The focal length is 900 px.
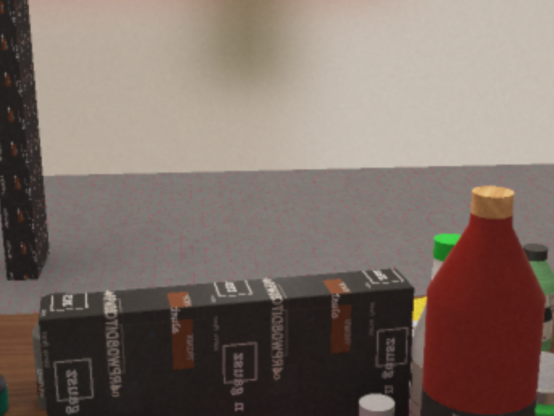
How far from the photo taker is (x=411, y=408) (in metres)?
0.83

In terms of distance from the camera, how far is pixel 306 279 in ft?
2.69

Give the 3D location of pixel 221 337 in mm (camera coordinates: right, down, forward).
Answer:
(-47, 111, 776)

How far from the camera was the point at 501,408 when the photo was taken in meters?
0.65

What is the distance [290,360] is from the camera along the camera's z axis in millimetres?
796

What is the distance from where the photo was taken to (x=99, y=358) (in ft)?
2.49

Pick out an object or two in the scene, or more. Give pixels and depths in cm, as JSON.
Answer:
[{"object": "box", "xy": [231, 373], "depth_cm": 78.8}, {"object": "bottle", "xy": [479, 402], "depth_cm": 64.6}]

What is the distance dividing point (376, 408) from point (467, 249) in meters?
0.19

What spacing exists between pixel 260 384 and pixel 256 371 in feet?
0.04

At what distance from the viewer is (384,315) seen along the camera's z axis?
80.2cm

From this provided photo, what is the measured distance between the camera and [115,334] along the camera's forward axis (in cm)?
75.6

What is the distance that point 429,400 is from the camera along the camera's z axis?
67.6cm

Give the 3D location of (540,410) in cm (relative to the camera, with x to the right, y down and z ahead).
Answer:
(22.1, 17.0, 74.5)
